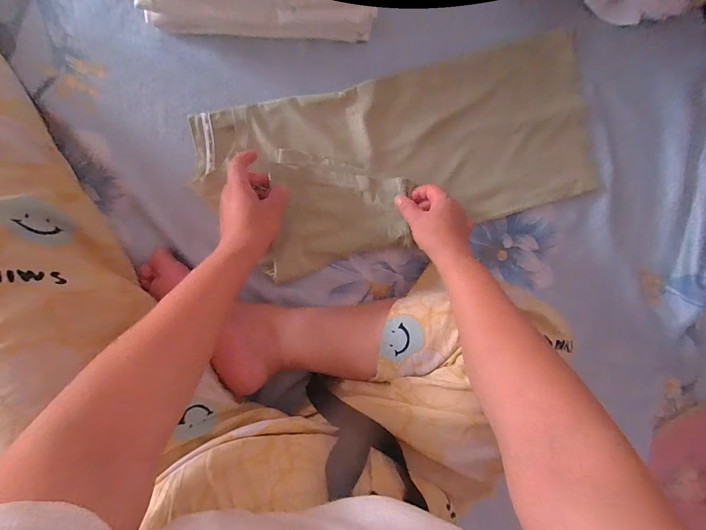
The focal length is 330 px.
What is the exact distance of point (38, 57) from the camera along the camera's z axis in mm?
391

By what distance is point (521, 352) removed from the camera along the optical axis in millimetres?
293

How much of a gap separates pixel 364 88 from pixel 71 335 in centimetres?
43.3

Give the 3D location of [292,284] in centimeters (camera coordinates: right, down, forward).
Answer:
(-8.2, 2.6, 45.7)

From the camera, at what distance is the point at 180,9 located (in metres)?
0.363

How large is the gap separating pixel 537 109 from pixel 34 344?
0.668 meters

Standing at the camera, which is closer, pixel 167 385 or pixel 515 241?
pixel 167 385

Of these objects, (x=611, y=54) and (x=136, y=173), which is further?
(x=611, y=54)

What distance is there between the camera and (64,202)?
0.362 metres

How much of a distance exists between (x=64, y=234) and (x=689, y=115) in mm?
879

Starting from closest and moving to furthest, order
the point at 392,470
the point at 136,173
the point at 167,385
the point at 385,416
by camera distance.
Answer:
the point at 167,385 < the point at 392,470 < the point at 385,416 < the point at 136,173

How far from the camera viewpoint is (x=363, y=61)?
465mm

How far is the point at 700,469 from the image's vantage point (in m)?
0.607

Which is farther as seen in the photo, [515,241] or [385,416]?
[515,241]

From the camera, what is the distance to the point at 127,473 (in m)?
0.228

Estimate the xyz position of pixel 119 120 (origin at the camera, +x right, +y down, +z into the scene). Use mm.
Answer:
(-280, -173, 402)

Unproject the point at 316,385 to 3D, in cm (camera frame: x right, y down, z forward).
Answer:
(-5.0, 16.6, 46.0)

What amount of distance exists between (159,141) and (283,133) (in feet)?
0.500

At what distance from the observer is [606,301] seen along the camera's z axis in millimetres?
561

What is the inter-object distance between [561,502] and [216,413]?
33.2cm

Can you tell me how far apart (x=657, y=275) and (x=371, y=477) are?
0.578 meters

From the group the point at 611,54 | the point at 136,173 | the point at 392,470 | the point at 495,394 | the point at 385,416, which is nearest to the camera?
the point at 495,394

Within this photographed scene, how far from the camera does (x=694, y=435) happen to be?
0.602 m
